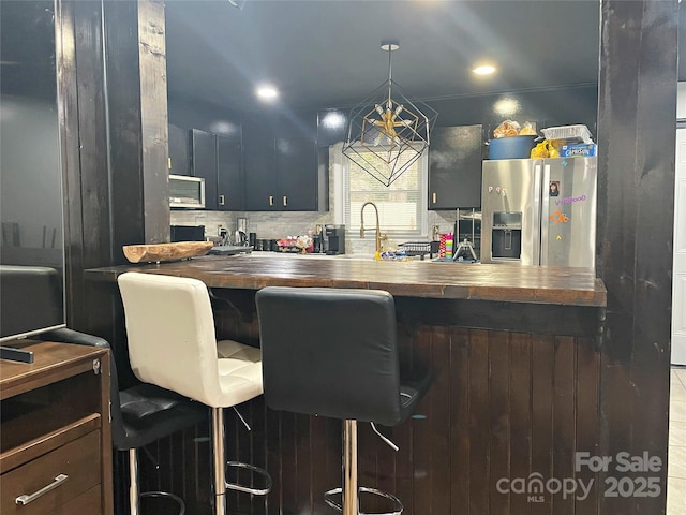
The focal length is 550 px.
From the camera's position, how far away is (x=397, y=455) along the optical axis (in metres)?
2.02

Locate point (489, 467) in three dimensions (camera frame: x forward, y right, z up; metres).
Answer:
(1.91, 0.51, -0.73)

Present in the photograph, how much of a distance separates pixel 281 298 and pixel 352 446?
0.55 meters

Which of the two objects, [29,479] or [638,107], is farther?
[638,107]

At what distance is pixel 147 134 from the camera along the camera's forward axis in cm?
230

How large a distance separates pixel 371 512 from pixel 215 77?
147 inches

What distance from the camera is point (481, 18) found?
10.7 ft

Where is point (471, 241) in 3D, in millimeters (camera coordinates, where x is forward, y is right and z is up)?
(5137, 1205, 146)

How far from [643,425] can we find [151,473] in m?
1.96

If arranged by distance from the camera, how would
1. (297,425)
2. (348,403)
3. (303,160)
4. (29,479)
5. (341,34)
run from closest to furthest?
(29,479) → (348,403) → (297,425) → (341,34) → (303,160)

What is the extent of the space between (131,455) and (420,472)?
3.36 feet

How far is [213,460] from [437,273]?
1017mm

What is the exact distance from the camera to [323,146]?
228 inches

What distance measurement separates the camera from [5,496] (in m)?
1.27

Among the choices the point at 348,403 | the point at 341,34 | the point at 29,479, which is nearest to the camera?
the point at 29,479

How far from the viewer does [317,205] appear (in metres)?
5.89

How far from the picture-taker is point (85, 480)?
1.49 m

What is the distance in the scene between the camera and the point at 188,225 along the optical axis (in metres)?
5.43

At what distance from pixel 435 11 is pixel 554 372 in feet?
7.40

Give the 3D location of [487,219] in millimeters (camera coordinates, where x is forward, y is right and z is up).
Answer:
(4656, 1229, 324)

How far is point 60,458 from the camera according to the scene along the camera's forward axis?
1415mm

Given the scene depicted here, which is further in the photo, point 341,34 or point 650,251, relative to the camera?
point 341,34

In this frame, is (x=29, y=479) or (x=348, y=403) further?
(x=348, y=403)
